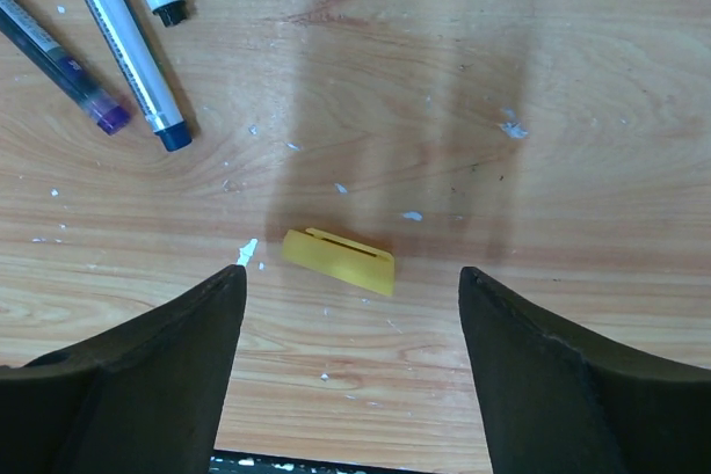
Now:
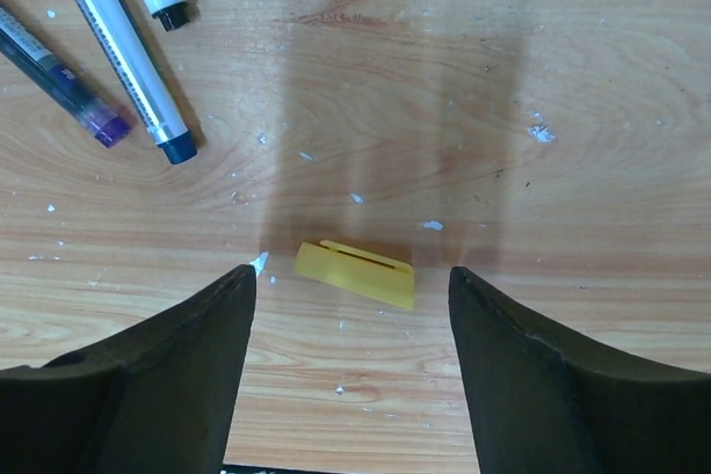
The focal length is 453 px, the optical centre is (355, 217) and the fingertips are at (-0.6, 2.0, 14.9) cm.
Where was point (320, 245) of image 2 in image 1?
[306, 233]
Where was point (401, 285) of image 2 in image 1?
[383, 273]
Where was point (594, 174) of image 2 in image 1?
[564, 169]
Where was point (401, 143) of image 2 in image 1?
[383, 136]
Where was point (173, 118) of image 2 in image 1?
[170, 108]
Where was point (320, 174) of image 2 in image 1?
[307, 164]
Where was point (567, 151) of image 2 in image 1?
[538, 147]
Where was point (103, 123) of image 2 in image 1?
[105, 111]
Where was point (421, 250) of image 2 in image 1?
[402, 240]
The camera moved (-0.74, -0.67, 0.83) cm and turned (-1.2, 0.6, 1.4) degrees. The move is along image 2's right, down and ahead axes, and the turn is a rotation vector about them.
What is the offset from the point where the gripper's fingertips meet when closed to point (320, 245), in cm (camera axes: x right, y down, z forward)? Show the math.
Match in image 1: (306, 233)
Lens distortion: small
With the camera's turn undone = (306, 233) rotated by (1.2, -0.6, -1.4) degrees = (302, 225)
Parallax in y = 225 − 245 = -20 px
Pixels from centre = 225 − 217 = 8 px
Depth = (focal length × move down − pixels from centre × move ahead) / parallax = (453 × (-0.67) − 8 × 0.83) / (-20) = (-303.51 − 6.64) / (-20) = -310.15 / (-20) = 15.5 cm
Right of the camera = (x − centre x) × depth / focal length = (320 − 355) × 15.5 / 453 = -1.2 cm
Down from the camera = (y − centre y) × depth / focal length = (245 − 217) × 15.5 / 453 = 1.0 cm
From the fingertips = (right, down, depth) − fingertips = (-1.2, 1.0, 15.5) − (-0.6, 2.0, 14.9) = (-0.6, -1.0, 0.6) cm
Between the fingers? maybe
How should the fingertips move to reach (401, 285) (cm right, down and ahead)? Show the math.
Match in image 1: (383, 273)
Lens distortion: small
With the camera's turn undone = (383, 273) rotated by (1.2, -0.6, -1.4) degrees = (379, 263)
Parallax in x = 379 − 401 = -22 px
Pixels from centre = 379 − 355 = 24 px
Depth = (focal length × move right − pixels from centre × move ahead) / parallax = (453 × (-0.74) − 24 × 0.83) / (-22) = (-335.22 − 19.92) / (-22) = -355.14 / (-22) = 16.1 cm
Right of the camera = (x − centre x) × depth / focal length = (401 − 355) × 16.1 / 453 = 1.6 cm
Down from the camera = (y − centre y) × depth / focal length = (285 − 217) × 16.1 / 453 = 2.4 cm
From the fingertips = (right, down, depth) − fingertips = (1.6, 2.4, 16.1) − (-0.6, 2.0, 14.9) = (2.2, 0.4, 1.2) cm
Between the fingers? maybe
